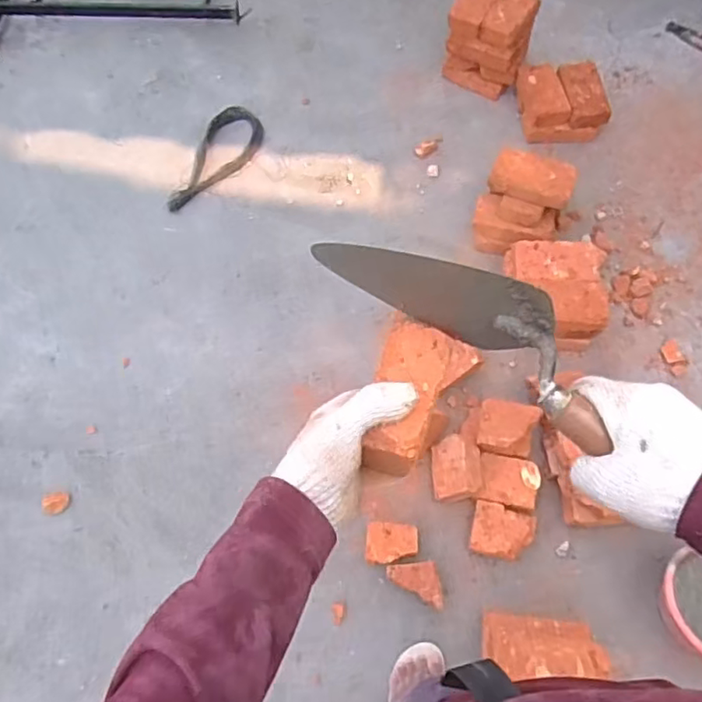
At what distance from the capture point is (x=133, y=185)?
167.8 centimetres

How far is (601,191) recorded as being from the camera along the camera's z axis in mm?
1713

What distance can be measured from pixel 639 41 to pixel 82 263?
5.942 feet

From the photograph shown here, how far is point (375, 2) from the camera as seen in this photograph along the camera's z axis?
2016 millimetres

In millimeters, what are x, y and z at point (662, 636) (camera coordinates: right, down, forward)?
(625, 572, 1198)

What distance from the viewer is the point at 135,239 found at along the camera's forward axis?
1607 millimetres

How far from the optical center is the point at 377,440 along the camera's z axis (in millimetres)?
422

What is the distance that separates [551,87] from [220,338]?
3.795ft

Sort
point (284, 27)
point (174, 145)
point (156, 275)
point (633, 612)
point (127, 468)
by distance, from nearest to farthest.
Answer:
point (633, 612) < point (127, 468) < point (156, 275) < point (174, 145) < point (284, 27)

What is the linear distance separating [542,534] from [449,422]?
0.313 m

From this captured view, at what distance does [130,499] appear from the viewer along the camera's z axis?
1.345m

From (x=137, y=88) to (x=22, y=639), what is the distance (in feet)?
5.056

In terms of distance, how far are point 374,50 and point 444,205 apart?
0.668 metres

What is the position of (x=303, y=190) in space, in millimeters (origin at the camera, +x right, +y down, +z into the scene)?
(-136, -456, 1695)

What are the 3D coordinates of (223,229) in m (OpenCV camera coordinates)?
(-0.349, -0.332, 1.642)

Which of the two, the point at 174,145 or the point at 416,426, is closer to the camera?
the point at 416,426

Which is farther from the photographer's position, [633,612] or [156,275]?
[156,275]

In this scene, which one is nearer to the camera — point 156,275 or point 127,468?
point 127,468

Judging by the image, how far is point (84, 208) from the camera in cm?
166.1

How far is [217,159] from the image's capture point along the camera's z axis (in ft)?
5.620

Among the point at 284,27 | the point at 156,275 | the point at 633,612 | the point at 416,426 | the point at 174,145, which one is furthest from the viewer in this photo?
the point at 284,27

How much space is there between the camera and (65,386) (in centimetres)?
146.2

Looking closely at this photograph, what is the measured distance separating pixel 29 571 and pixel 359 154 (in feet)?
4.422
